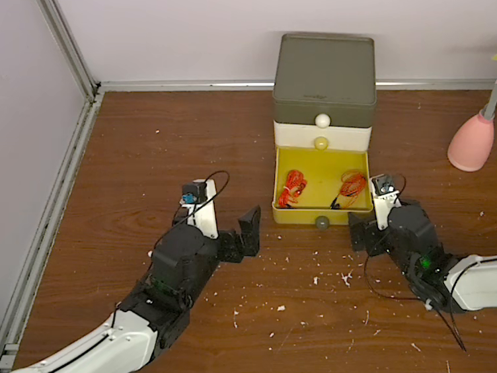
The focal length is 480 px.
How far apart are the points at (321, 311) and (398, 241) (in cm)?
24.3
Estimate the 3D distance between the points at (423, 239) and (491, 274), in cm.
12.9
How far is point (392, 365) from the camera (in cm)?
81.4
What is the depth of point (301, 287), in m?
0.902
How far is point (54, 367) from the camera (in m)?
0.492
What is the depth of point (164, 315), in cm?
64.1
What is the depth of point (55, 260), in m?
0.969
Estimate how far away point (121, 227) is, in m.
0.993
